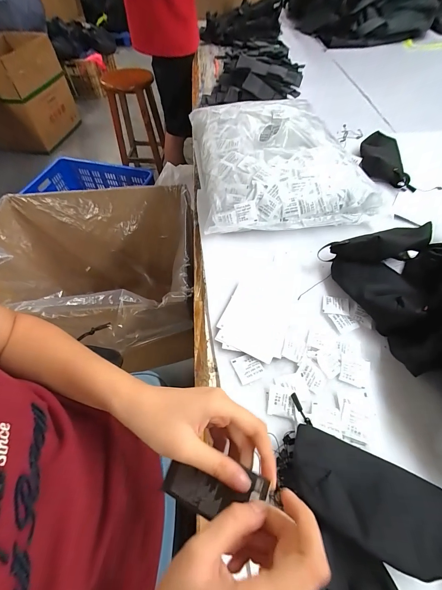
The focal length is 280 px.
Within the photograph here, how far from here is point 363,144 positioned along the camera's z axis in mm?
813

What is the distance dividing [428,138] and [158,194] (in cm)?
105.3

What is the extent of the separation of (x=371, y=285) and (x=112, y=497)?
1.485 ft

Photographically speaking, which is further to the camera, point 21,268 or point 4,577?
point 21,268

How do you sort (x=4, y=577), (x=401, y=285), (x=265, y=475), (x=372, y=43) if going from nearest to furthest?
1. (x=4, y=577)
2. (x=265, y=475)
3. (x=401, y=285)
4. (x=372, y=43)

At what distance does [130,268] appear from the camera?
1180 millimetres

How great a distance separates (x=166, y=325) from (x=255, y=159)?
444 millimetres

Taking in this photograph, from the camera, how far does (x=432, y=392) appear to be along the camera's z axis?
1.357ft

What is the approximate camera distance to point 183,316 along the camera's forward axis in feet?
2.298

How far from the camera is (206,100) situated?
94.7cm

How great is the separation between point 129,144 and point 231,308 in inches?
76.16

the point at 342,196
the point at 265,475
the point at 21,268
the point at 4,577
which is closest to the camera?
the point at 4,577

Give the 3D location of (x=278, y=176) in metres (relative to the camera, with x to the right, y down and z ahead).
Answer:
(0.117, -0.238, 0.564)

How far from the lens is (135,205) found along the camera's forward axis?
0.987 m

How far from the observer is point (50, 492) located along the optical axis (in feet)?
0.728

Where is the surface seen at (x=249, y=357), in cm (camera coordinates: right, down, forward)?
(4.3, 9.4, 42.4)

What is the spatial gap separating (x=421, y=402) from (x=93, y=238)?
1.045 metres

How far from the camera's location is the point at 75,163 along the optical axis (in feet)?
5.202

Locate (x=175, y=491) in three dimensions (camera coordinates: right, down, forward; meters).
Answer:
(-0.040, 0.172, 0.245)

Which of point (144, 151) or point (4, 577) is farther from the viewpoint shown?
point (144, 151)

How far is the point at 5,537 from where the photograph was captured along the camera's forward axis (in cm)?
16.8

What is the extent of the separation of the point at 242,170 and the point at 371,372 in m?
0.440
